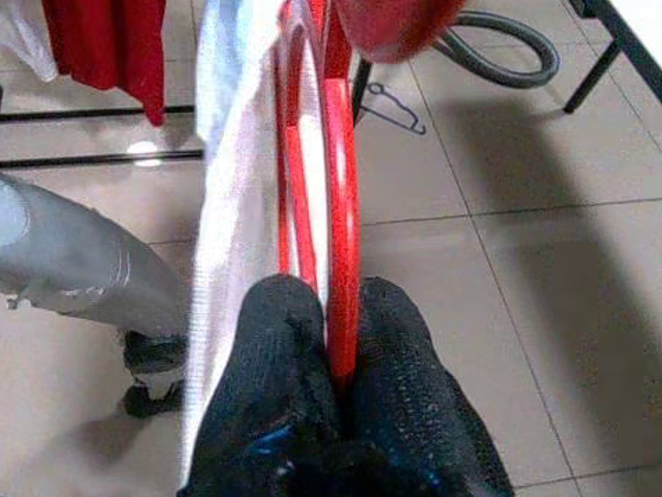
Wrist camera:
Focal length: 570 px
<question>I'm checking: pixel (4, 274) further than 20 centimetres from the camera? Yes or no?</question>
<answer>yes</answer>
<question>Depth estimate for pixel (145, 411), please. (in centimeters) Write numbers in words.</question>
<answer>eighty-eight centimetres</answer>
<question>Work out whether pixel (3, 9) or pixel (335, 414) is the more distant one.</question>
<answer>pixel (3, 9)</answer>
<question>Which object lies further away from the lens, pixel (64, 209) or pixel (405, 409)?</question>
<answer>pixel (64, 209)</answer>
